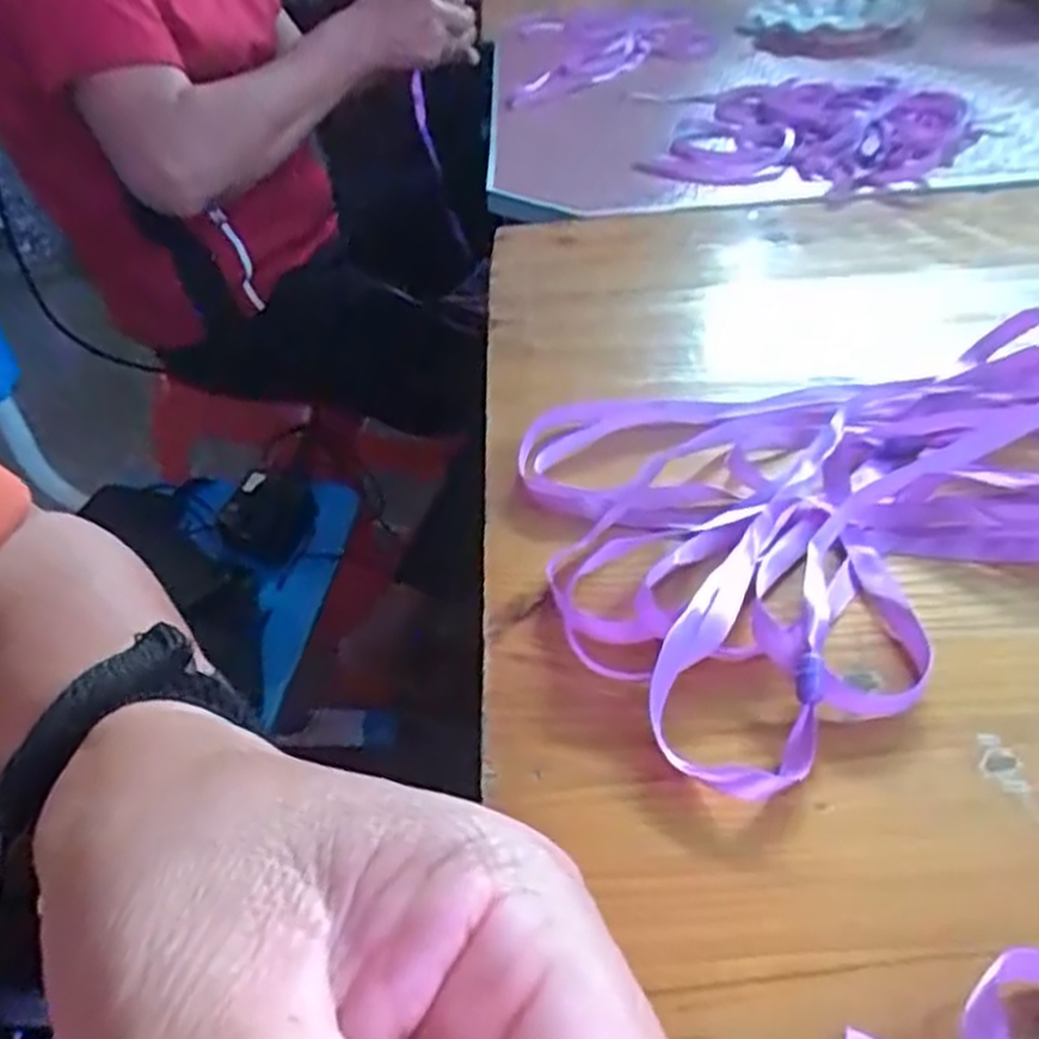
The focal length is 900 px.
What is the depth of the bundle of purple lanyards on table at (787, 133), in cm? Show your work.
Opposite edges: (674, 136), (980, 136)
True size ≈ 23.5 cm
Size in the image = 980 − 674 = 306 px
Depth = focal length × true size ÷ size in the image = 900 × 23.5 ÷ 306 = 69.1 cm
